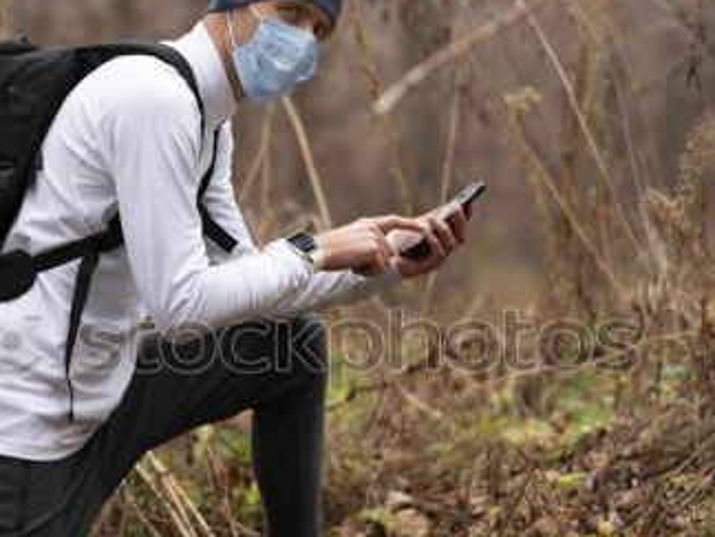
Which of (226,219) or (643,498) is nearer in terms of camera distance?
(226,219)

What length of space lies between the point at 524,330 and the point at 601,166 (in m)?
1.60

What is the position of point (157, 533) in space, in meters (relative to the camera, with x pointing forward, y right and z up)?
(9.52, -0.54, -0.71)

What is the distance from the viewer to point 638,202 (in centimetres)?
1102

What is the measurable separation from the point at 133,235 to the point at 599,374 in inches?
207

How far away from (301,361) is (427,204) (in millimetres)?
5494

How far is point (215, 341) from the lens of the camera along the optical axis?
7.51m

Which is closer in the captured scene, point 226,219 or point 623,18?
point 226,219

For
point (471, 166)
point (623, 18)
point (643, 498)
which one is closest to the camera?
point (643, 498)

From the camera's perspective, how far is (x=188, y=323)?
648 cm

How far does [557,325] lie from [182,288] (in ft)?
17.7

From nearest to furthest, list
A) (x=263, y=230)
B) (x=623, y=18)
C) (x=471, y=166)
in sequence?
(x=263, y=230), (x=623, y=18), (x=471, y=166)

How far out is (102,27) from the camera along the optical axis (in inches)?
1052

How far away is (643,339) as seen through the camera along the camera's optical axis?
10.3 meters

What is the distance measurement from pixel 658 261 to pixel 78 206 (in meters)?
4.12

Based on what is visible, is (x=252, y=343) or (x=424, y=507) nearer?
(x=252, y=343)

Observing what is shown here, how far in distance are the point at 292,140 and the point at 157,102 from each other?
57.7 feet

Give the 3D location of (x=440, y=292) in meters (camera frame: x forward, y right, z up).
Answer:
(13.59, 0.32, -0.09)

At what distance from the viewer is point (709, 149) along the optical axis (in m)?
9.10

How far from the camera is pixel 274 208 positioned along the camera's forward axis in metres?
12.3

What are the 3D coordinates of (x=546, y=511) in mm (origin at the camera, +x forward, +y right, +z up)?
(9003, 480, -618)

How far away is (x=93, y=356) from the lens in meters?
6.72

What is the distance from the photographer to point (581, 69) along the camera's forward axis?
11.2 m
